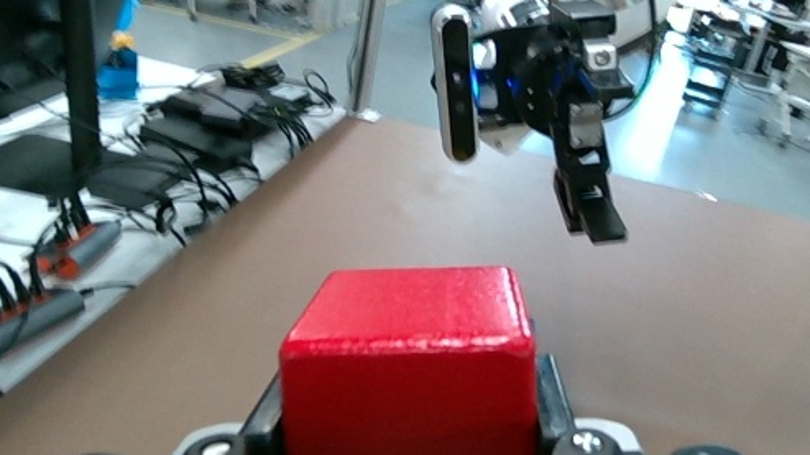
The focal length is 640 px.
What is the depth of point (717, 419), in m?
0.710
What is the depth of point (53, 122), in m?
1.079
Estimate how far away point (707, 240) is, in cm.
116.5
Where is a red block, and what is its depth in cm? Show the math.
Position in the image: (409, 363)
Edge pixels: (283, 401), (534, 401)
Size in the image = 534 - 283 = 251 px
True size ~ 4.9 cm
Depth = focal length * true size / size in the image = 640 * 4.9 / 251 = 12.5 cm
